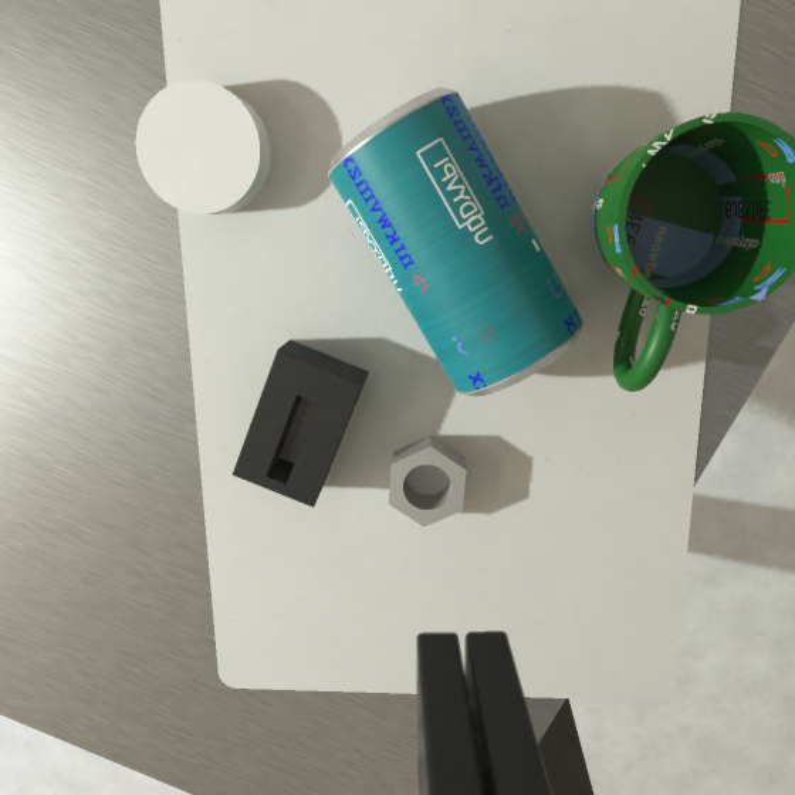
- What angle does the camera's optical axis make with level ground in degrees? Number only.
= 75
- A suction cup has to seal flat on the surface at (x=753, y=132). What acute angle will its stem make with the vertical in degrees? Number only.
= 89
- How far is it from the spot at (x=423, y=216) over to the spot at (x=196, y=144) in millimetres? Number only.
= 120
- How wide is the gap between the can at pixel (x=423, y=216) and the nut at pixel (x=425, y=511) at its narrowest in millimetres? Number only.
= 36
